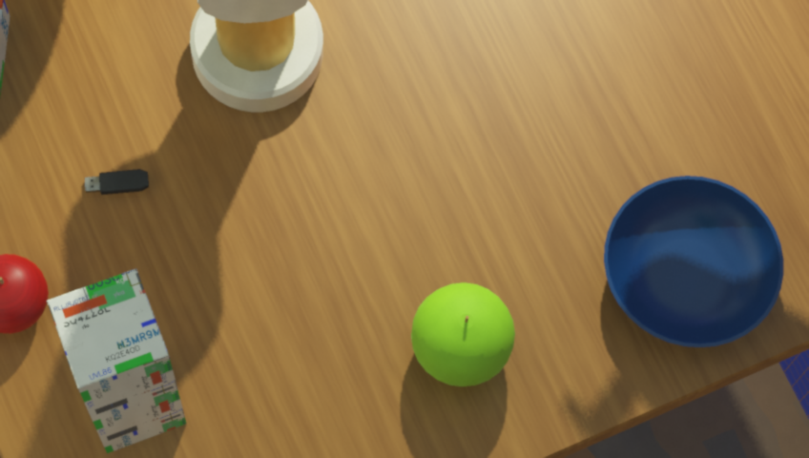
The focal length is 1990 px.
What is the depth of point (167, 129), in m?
1.636
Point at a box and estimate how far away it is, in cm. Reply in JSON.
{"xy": [118, 360], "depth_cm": 136.5}
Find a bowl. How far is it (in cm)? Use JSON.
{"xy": [694, 261], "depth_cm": 161.2}
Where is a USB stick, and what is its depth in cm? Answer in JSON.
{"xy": [117, 181], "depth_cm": 161.0}
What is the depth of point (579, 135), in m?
1.649
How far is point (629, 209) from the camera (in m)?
1.597
